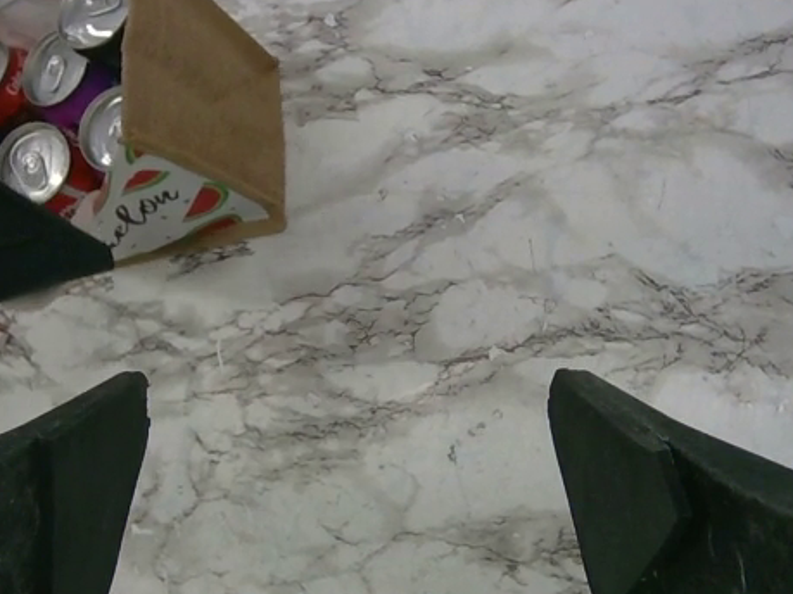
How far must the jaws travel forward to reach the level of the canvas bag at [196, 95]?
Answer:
25.1 cm
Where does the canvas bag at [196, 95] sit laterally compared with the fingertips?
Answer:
left by 9.2 cm
